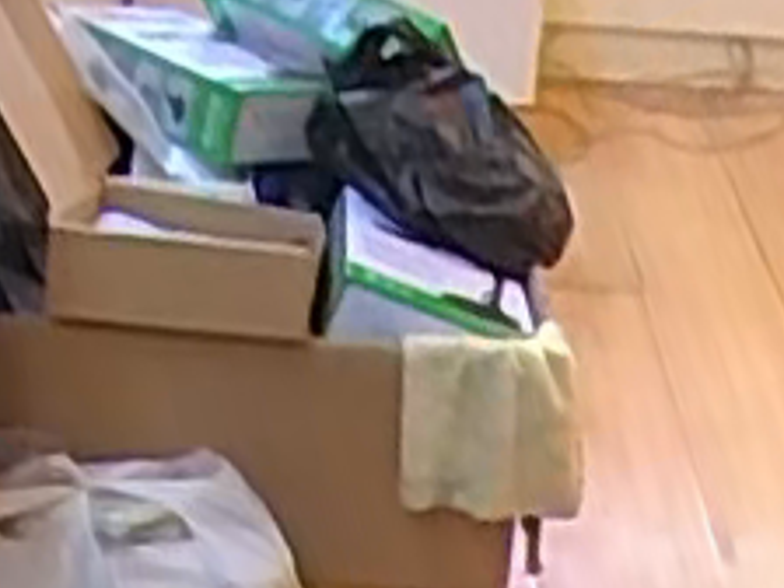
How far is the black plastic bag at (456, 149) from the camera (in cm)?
186.5
